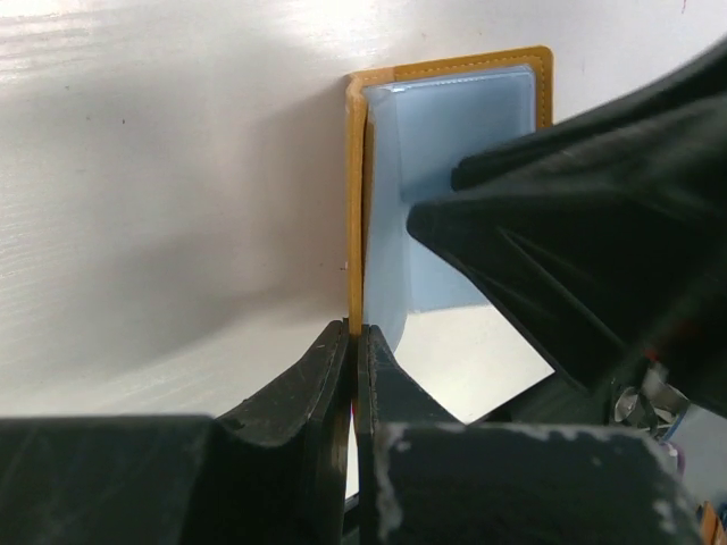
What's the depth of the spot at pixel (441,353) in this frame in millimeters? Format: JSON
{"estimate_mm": 255}
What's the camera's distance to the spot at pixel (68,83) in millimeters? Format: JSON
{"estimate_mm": 140}
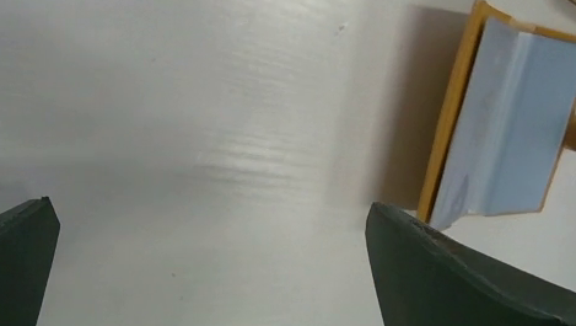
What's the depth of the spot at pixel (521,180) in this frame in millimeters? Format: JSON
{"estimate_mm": 306}
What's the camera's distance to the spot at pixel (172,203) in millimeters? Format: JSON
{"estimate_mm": 190}
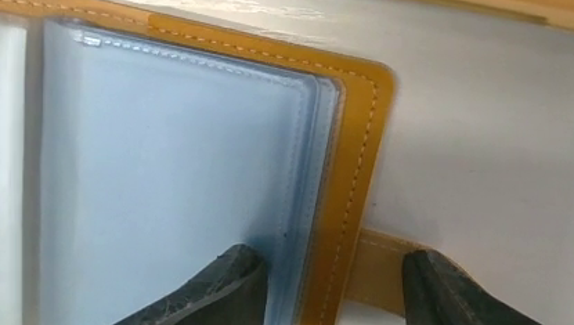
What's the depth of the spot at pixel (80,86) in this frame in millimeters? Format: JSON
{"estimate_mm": 143}
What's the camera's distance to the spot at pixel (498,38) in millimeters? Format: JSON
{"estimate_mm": 131}
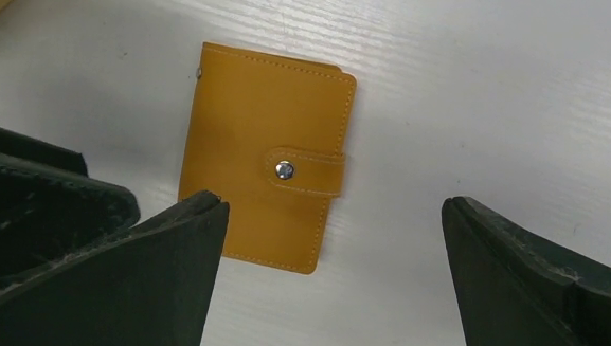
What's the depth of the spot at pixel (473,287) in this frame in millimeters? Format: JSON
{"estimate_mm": 117}
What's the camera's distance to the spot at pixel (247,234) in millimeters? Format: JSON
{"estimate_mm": 237}
